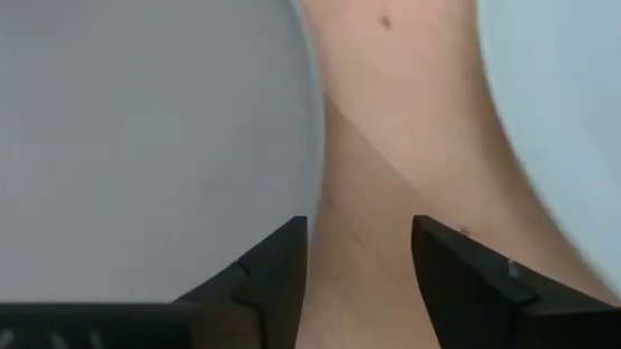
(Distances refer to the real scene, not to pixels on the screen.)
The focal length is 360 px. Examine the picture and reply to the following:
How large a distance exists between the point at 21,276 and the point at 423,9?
200 millimetres

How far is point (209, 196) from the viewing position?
5.59 inches

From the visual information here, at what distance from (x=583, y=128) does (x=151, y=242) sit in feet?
0.51

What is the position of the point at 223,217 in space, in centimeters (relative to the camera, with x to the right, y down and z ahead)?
(-3.3, 1.6, 14.0)

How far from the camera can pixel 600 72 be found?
0.334ft

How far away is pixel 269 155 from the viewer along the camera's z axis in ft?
0.45

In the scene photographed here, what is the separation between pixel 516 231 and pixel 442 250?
0.05 meters

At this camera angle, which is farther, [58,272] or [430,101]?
[58,272]

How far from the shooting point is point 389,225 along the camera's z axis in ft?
0.41

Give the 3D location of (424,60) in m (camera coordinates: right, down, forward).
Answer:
(0.040, -0.040, 0.125)

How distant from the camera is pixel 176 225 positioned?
0.475 ft

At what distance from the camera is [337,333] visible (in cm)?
12.6

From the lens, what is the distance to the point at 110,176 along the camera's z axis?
0.15 meters

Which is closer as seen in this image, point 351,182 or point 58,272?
point 351,182

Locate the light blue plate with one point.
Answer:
(589, 98)

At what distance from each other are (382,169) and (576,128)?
0.192 feet

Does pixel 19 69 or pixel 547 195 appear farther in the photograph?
pixel 19 69

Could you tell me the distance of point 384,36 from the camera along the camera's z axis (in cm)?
12.9
